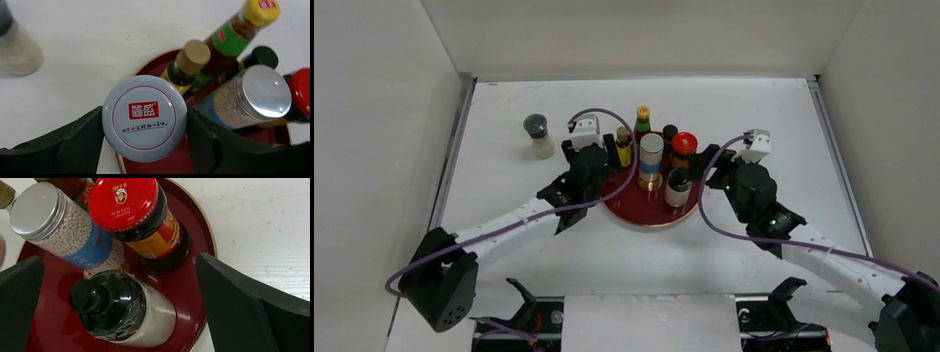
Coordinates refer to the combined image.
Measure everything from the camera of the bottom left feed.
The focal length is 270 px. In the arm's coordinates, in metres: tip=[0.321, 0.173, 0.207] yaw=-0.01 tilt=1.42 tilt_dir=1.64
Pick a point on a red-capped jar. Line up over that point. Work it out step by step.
Red-capped jar: pixel (125, 196)
Spot straight below the gripper: (196, 319)
Error right in the picture: about -0.018 m
Error up in the picture: about 0.079 m
Picture right, in the arm's axes = (cos(yaw), sin(yaw)) = (cos(-0.01), sin(-0.01)) = (1.000, -0.010)
Picture up, in the arm's axes = (-sin(yaw), cos(yaw)) = (0.010, 1.000)
Move = error right * picture right + error up * picture up = -0.018 * (1.000, -0.010) + 0.079 * (0.010, 1.000) = (-0.017, 0.079) m
New position = tip + move = (0.321, 0.173) + (-0.017, 0.079) = (0.304, 0.252) m
Length of the move = sqrt((-0.017)^2 + 0.079^2) = 0.081 m
Lined up before the move (within 0.02 m)? 0.081 >= 0.02, so no
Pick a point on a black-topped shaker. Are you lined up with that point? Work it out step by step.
Black-topped shaker: pixel (113, 304)
Spot straight below the gripper: (196, 319)
Error right in the picture: about -0.040 m
Error up in the picture: about -0.005 m (as if seen from straight overhead; perspective puts the point's pixel above the landing spot)
Picture right, in the arm's axes = (cos(yaw), sin(yaw)) = (cos(-0.01), sin(-0.01)) = (1.000, -0.010)
Picture up, in the arm's axes = (-sin(yaw), cos(yaw)) = (0.010, 1.000)
Move = error right * picture right + error up * picture up = -0.040 * (1.000, -0.010) + (-0.005) * (0.010, 1.000) = (-0.040, -0.005) m
New position = tip + move = (0.321, 0.173) + (-0.040, -0.005) = (0.281, 0.168) m
Length of the move = sqrt((-0.040)^2 + (-0.005)^2) = 0.040 m
Lined up (within 0.02 m)? 0.040 >= 0.02, so no
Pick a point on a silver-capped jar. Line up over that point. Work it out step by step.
Silver-capped jar: pixel (38, 211)
Spot straight below the gripper: (196, 319)
Error right in the picture: about -0.100 m
Error up in the picture: about 0.078 m
Picture right, in the arm's axes = (cos(yaw), sin(yaw)) = (cos(-0.01), sin(-0.01)) = (1.000, -0.010)
Picture up, in the arm's axes = (-sin(yaw), cos(yaw)) = (0.010, 1.000)
Move = error right * picture right + error up * picture up = -0.100 * (1.000, -0.010) + 0.078 * (0.010, 1.000) = (-0.099, 0.079) m
New position = tip + move = (0.321, 0.173) + (-0.099, 0.079) = (0.222, 0.252) m
Length of the move = sqrt((-0.099)^2 + 0.079^2) = 0.127 m
Lined up before the move (within 0.02 m)? 0.127 >= 0.02, so no
